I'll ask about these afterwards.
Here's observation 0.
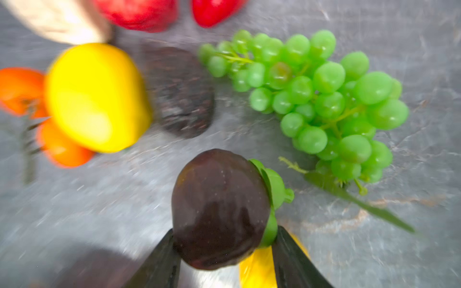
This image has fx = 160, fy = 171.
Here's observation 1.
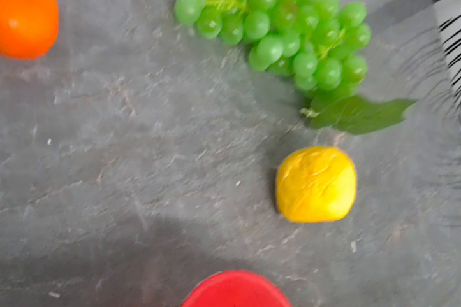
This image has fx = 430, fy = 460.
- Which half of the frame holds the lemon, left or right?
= right
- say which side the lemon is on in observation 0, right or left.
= left
